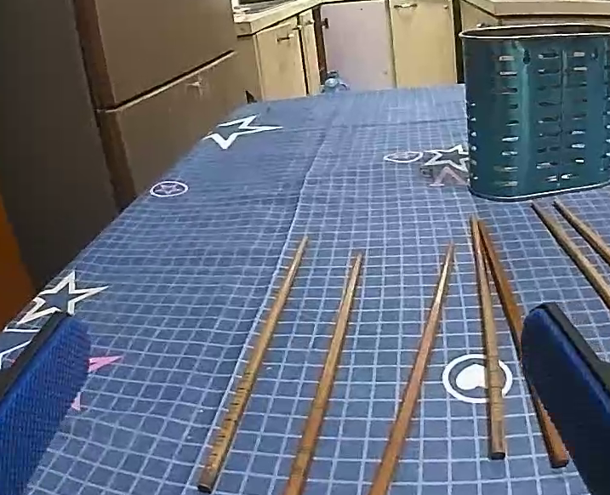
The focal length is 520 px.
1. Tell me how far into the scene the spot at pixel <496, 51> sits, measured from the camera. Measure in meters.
0.371 m
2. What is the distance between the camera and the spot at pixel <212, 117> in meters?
1.118 m
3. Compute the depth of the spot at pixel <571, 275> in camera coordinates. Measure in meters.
0.318 m
